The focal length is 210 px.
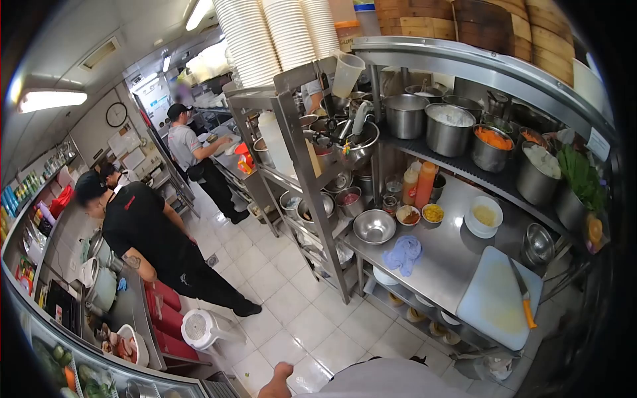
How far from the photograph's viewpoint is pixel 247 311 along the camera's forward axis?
1516 mm

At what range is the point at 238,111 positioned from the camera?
2.233 ft

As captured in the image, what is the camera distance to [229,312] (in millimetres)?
1525

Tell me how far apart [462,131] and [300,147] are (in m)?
0.449

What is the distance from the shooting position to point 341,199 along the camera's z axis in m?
0.927

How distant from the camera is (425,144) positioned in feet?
1.736

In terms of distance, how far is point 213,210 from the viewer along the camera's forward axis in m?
2.705

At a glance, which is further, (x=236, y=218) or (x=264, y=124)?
(x=236, y=218)

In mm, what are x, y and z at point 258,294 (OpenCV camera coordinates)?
(-463, 834, 1643)

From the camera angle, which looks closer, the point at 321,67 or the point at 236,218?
the point at 321,67

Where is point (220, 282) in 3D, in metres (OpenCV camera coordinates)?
(-0.684, 0.620, 1.362)

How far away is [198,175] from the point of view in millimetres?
1732

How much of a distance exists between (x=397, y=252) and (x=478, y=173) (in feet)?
1.477

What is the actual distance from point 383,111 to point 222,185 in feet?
6.498

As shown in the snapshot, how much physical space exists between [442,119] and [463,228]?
51.9cm

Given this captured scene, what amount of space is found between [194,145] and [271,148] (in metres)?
1.294

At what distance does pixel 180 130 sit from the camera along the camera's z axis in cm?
151.9

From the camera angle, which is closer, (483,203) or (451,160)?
(451,160)

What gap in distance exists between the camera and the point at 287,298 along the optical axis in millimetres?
1586

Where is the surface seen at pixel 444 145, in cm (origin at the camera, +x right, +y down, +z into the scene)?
(37.7, -15.4, 47.6)

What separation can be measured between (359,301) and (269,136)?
135.2cm

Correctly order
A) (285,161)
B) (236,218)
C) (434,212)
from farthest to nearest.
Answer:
(236,218) → (434,212) → (285,161)

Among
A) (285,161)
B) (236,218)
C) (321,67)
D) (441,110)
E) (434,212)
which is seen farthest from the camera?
(236,218)
